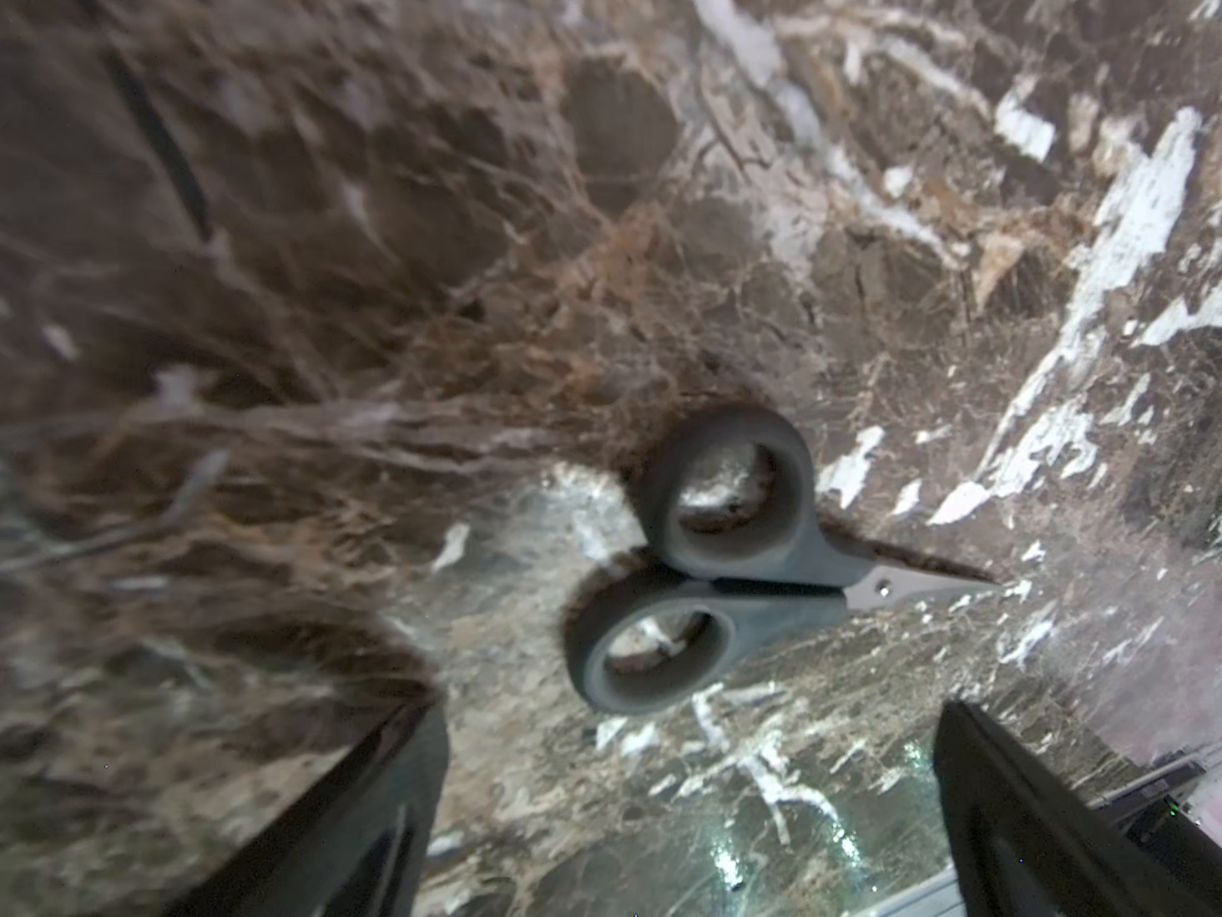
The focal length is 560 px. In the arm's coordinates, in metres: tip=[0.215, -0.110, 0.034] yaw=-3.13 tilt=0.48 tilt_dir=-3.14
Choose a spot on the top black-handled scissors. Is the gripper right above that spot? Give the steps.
Top black-handled scissors: at (765, 577)
Going straight down, the gripper lands at: (635, 630)
Gap right in the image ≈ 0.024 m
Gap up in the image ≈ 0.011 m
Image right, in the arm's axes = (cos(yaw), sin(yaw)) = (cos(-3.13), sin(-3.13)) = (-1.000, -0.012)
Image up, in the arm's axes = (-sin(yaw), cos(yaw)) = (0.012, -1.000)
Move = gap right × image right + gap up × image up = 0.024 × (-1.000, -0.012) + 0.011 × (0.012, -1.000) = (-0.024, -0.011) m
New position = tip + move = (0.215, -0.110) + (-0.024, -0.011) = (0.191, -0.121) m
Length of the move = √((-0.024)² + (-0.011)²) = 0.026 m
Lined up (within 0.02 m)? 0.026 ≥ 0.02, so no
